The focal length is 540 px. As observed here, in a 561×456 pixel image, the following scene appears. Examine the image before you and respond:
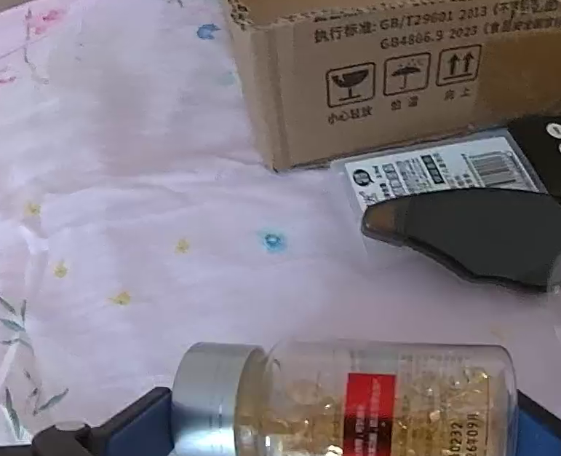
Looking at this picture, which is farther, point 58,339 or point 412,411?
point 58,339

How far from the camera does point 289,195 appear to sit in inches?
9.20

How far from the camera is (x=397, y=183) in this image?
0.220 metres

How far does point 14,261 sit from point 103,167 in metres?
0.063

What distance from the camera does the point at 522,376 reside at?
171mm

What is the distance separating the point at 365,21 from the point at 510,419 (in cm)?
14.3

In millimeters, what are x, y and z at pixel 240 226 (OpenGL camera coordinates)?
(-17, 1, -226)

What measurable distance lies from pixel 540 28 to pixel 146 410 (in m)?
0.210

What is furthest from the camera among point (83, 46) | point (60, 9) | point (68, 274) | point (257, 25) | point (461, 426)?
point (60, 9)

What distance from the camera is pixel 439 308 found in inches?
7.59

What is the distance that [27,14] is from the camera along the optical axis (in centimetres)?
38.4

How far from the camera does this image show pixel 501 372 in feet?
0.400

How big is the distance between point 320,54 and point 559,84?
4.92 inches

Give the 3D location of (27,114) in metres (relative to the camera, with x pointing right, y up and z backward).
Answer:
(-0.151, 0.068, -0.292)

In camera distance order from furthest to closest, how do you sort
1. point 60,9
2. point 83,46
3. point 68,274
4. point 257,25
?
point 60,9 → point 83,46 → point 68,274 → point 257,25

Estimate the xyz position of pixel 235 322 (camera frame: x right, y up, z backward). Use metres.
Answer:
(-0.017, -0.034, -0.198)

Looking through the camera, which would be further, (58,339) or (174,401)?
(58,339)

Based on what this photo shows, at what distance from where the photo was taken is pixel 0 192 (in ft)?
0.829

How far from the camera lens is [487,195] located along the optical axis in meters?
0.192

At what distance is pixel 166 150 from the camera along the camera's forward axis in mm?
258

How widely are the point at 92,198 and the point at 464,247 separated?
0.164 metres

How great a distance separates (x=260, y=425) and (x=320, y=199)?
0.401 feet

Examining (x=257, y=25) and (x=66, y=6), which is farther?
(x=66, y=6)
